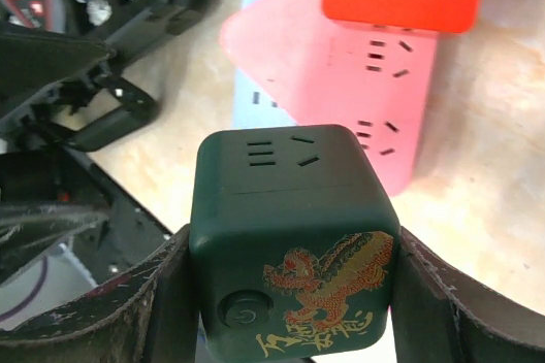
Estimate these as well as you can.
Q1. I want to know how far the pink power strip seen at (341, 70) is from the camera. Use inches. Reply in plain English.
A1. From the viewpoint of this photo, the pink power strip seen at (341, 70) is 9.3in away.

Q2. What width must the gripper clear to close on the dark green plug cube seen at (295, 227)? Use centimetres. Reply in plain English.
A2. In reality, the dark green plug cube seen at (295, 227) is 5.3cm wide.

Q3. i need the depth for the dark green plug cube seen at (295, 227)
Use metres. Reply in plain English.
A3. From where the picture was taken, the dark green plug cube seen at (295, 227) is about 0.112m away.

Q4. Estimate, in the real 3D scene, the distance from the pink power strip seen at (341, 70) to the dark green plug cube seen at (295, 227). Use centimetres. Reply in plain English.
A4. The segment joining the pink power strip seen at (341, 70) and the dark green plug cube seen at (295, 227) has a length of 14.2cm.

